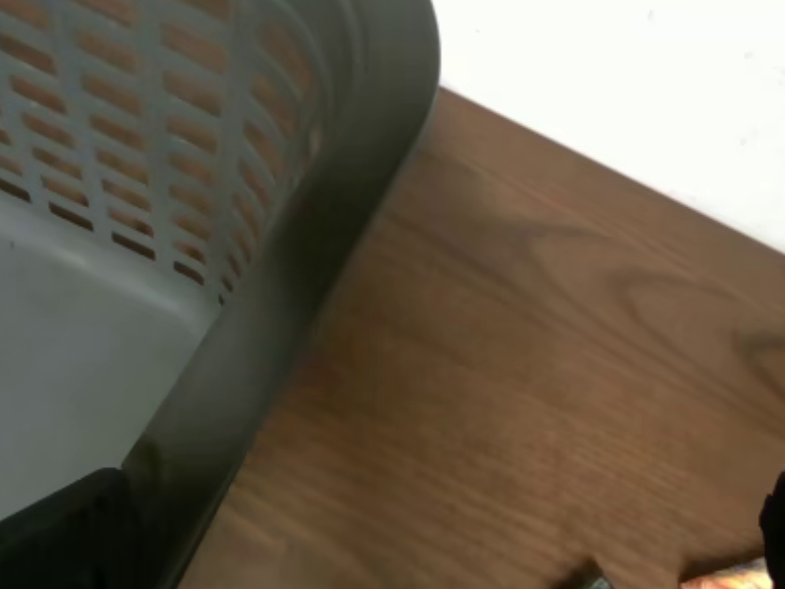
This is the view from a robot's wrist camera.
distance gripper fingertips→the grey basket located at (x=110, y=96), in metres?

0.230 meters

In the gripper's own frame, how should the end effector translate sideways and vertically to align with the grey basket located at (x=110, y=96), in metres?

left 0.129 meters and up 0.024 meters

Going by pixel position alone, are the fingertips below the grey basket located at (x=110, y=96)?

yes

